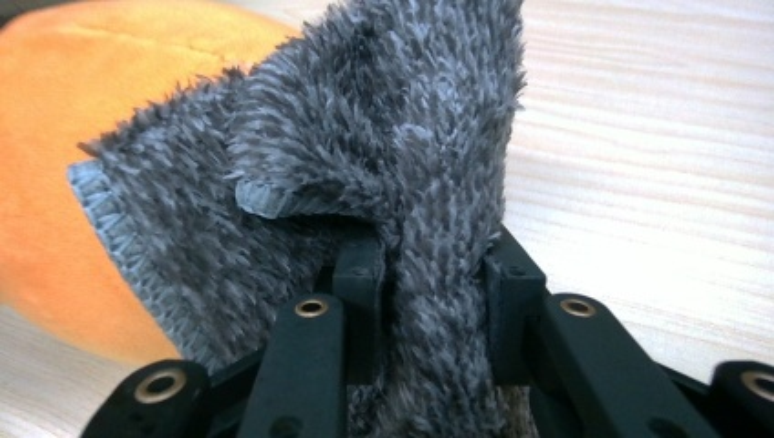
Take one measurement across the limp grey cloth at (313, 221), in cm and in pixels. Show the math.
Physical size ~ 9.0 cm
Edge pixels: (95, 227), (500, 216)
Apparent size = sqrt((500 - 95)**2 + (227 - 216)**2) = 405 px
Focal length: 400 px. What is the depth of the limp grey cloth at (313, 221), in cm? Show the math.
Distance = focal length * physical size / apparent size = 400 * 9.0 / 405 = 8.9 cm
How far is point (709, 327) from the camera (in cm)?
15.1
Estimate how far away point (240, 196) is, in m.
0.086
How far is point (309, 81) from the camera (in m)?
0.089
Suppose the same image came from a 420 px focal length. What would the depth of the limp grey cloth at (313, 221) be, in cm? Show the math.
Distance = focal length * physical size / apparent size = 420 * 9.0 / 405 = 9.3 cm
